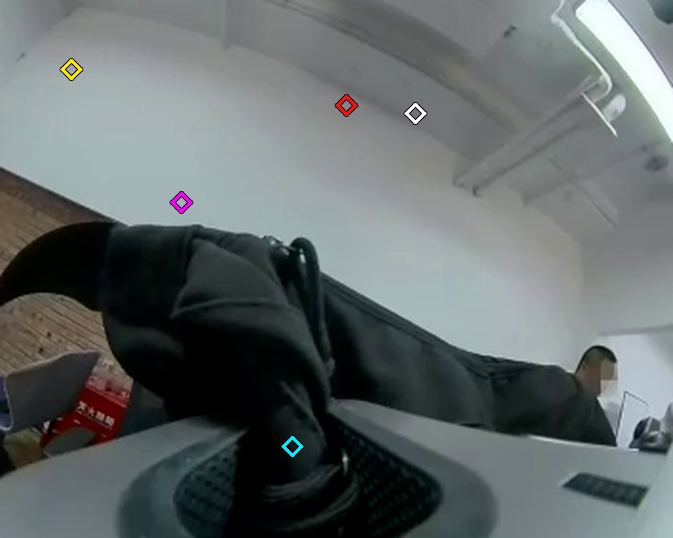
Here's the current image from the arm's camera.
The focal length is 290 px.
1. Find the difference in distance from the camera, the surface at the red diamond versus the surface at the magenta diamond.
1.6 ft
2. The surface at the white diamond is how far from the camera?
6.6 ft
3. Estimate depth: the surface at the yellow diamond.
4.2 ft
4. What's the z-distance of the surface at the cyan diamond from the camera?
0.3 ft
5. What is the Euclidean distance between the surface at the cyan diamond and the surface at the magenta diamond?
5.5 ft
